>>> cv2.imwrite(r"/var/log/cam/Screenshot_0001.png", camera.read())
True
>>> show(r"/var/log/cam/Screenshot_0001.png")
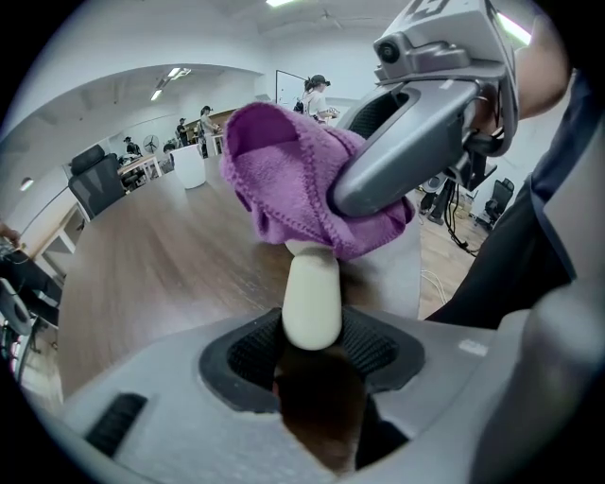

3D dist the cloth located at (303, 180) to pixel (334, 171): 2.0 cm.
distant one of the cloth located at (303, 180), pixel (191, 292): Pixel (191, 292).
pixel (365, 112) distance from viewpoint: 9.8 cm.
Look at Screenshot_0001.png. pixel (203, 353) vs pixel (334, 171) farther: Pixel (334, 171).
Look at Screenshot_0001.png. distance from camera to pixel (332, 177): 8.2 cm.
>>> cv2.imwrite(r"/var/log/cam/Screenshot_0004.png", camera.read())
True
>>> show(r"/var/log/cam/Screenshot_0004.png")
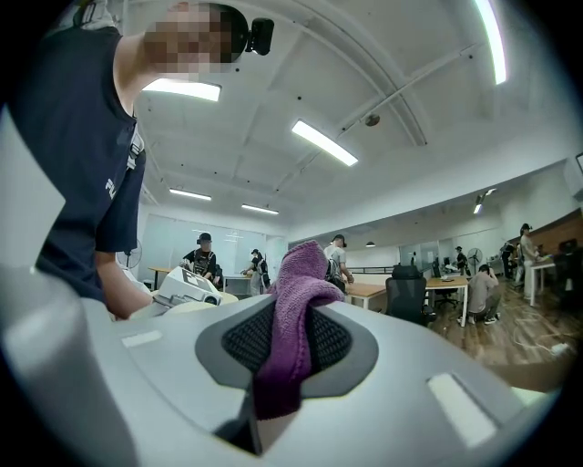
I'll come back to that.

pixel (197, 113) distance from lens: 195.7 cm.
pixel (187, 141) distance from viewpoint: 258.8 cm.
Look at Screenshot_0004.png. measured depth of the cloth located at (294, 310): 7.9 cm.
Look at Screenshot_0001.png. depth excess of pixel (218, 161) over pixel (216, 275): 33.5 cm.
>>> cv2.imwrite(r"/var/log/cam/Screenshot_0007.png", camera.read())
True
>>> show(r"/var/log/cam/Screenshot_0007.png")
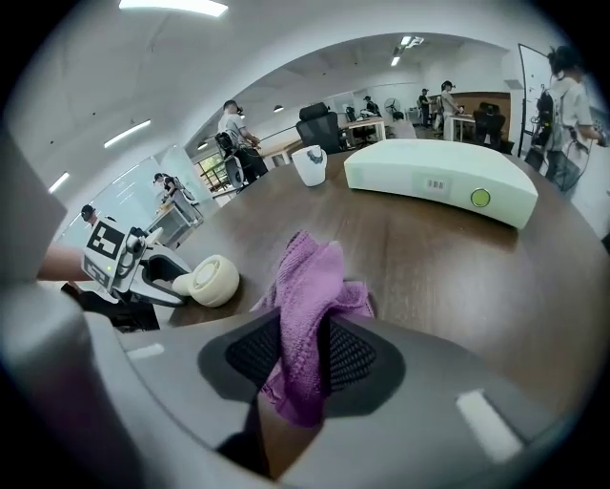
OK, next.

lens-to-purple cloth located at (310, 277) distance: 9.6 cm.
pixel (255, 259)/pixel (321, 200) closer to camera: Pixel (255, 259).
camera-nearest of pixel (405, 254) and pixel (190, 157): Pixel (405, 254).
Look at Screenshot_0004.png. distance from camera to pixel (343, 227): 365.1 cm.
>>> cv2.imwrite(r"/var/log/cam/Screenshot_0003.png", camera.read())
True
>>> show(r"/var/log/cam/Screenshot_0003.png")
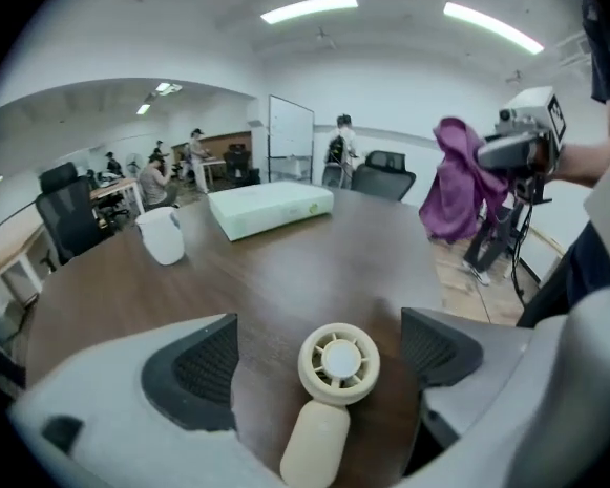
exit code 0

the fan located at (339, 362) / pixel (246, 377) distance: 9.8 cm.
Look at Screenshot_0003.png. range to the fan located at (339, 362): 11.8 cm.
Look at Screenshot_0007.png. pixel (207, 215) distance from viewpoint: 347.1 cm.
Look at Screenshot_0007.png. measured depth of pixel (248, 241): 27.3 cm.
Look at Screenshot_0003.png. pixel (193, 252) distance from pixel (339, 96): 349.3 cm.
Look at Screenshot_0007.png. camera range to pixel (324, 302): 8.3 cm.
